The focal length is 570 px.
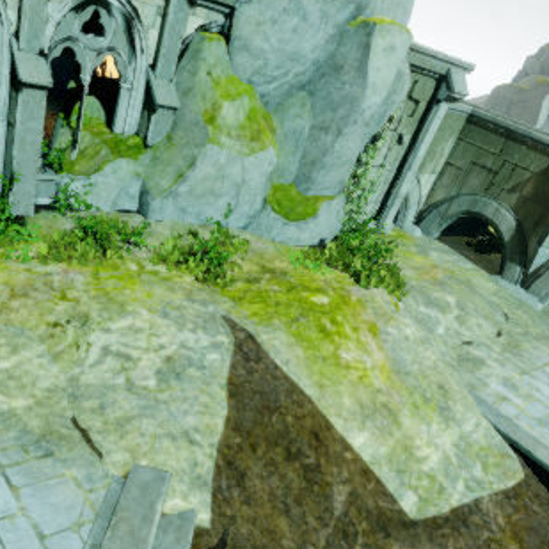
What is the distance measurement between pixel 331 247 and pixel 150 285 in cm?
715

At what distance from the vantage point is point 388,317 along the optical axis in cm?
1417

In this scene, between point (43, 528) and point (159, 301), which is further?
point (159, 301)

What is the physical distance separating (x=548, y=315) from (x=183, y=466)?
684 inches

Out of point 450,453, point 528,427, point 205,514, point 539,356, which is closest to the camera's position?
point 205,514

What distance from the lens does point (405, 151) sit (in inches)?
863

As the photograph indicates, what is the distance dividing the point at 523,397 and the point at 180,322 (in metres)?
9.22

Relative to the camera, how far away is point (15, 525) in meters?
6.30

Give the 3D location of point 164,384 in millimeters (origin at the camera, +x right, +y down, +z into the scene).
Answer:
(-1883, 1884, 9327)

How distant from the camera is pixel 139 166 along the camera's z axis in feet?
46.0

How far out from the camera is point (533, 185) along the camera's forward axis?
2236cm

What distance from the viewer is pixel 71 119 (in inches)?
582

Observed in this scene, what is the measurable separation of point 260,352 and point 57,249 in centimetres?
493

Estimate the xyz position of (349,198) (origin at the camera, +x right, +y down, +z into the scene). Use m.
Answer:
(2.02, -2.02, 17.23)

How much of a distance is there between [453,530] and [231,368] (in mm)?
5083

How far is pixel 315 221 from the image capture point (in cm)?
1596

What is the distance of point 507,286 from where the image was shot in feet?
74.1

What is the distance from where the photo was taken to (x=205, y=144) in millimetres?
13785

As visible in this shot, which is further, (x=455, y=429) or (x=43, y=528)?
(x=455, y=429)

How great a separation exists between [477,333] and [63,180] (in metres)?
12.2

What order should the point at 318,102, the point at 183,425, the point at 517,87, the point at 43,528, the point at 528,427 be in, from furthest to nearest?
the point at 517,87 > the point at 318,102 > the point at 528,427 > the point at 183,425 > the point at 43,528

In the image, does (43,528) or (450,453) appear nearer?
(43,528)

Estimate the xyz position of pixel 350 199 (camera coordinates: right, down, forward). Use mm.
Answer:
(2037, -1943, 16967)
